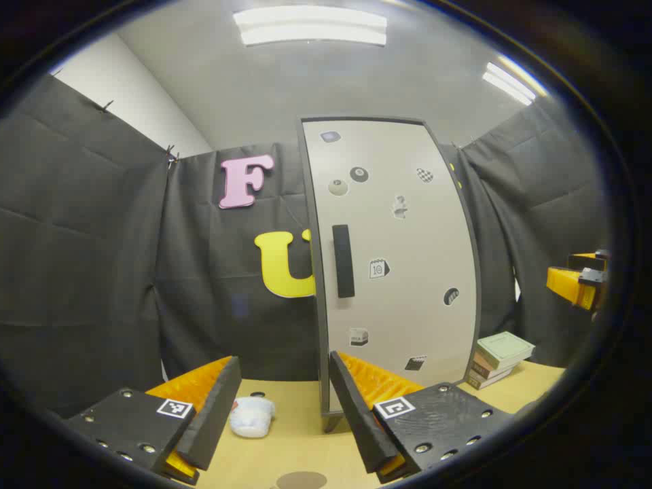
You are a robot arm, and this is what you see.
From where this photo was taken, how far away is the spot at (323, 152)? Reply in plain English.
Looks like 19.6 inches.

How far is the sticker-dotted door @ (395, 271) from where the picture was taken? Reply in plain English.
The camera is 17.0 inches from the sticker-dotted door @ (395, 271).

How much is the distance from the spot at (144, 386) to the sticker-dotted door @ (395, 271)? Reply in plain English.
Estimated: 45.1 inches.

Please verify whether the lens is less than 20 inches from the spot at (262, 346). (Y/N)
N

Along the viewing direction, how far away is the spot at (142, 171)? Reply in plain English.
31.2 inches or so.

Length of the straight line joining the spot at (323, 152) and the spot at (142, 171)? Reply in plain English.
roughly 40.1 inches

